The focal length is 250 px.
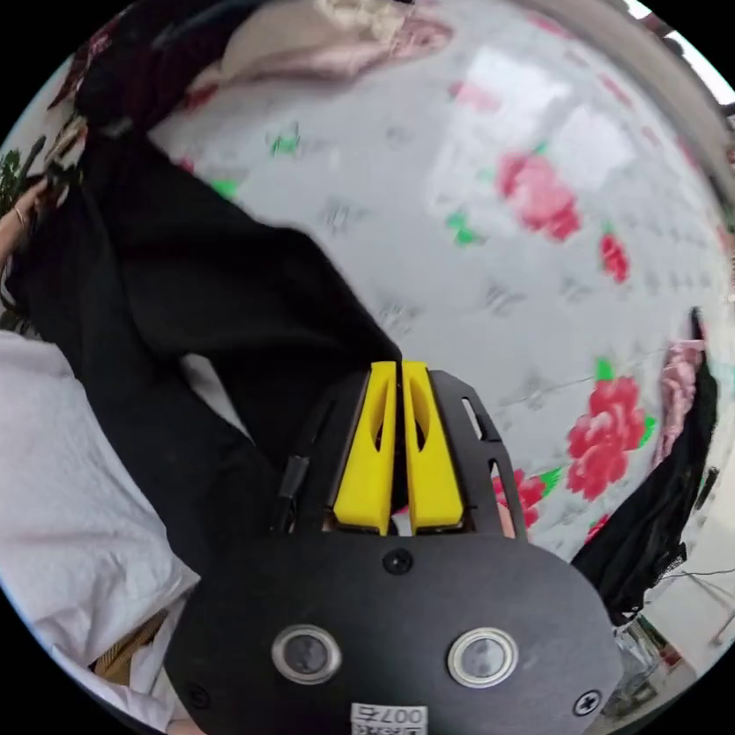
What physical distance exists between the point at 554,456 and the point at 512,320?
0.227m

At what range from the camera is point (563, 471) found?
305mm

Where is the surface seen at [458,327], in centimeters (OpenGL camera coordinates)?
(11.2, 5.0, -28.9)

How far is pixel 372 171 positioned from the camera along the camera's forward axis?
0.271m

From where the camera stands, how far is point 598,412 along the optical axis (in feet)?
0.974

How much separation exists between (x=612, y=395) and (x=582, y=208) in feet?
1.082

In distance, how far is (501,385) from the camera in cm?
29.5

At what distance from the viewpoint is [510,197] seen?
0.884 feet

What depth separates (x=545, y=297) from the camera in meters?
0.283

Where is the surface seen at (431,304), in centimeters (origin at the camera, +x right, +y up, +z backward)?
(7.6, 7.6, -28.7)

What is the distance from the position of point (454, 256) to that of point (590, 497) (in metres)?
0.499

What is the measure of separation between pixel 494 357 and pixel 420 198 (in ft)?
0.750

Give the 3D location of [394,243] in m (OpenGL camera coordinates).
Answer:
(0.031, 0.151, -0.280)

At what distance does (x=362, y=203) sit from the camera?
0.275 meters

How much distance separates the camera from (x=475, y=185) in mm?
269

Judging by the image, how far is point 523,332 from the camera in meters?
0.288

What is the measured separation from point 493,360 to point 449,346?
0.209ft

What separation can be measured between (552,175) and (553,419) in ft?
1.315
